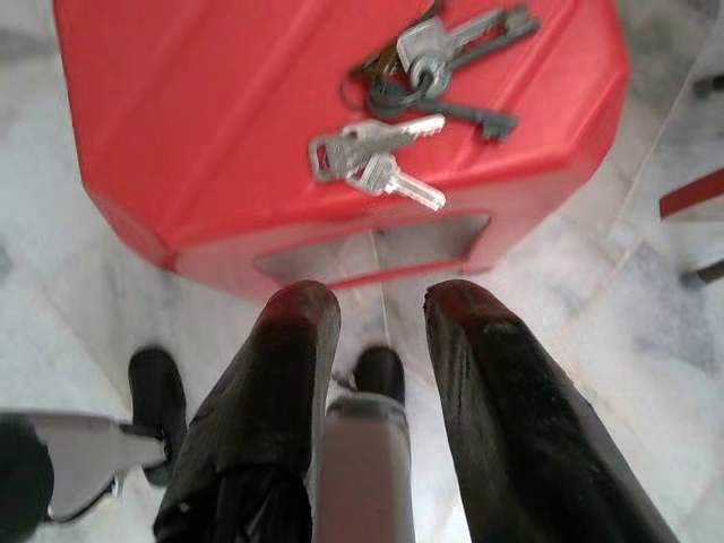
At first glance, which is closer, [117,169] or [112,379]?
[117,169]

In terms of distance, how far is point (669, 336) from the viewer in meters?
0.606

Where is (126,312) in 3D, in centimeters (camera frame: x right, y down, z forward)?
(-33.8, 7.3, 66.3)

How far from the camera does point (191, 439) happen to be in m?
0.064

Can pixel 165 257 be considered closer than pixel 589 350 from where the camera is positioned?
Yes

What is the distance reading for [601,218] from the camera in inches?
24.33

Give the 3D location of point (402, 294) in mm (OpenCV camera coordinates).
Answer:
(65, 43, 631)

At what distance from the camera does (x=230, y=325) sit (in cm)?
64.8

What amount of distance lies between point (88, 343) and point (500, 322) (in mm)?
735

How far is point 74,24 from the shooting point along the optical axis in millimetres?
214

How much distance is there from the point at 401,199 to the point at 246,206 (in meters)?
0.070

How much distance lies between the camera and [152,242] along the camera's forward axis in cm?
21.5

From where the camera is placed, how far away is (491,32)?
0.628 feet

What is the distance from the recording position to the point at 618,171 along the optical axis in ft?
2.025

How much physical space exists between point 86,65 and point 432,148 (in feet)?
0.550

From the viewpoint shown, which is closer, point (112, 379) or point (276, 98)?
point (276, 98)

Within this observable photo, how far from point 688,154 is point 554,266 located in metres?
0.239

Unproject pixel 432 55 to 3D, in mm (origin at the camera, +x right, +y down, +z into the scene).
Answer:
(32, -86, 186)

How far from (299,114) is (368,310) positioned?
0.454m

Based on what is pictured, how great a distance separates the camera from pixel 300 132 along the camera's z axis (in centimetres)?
20.2

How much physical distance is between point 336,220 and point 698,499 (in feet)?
2.299
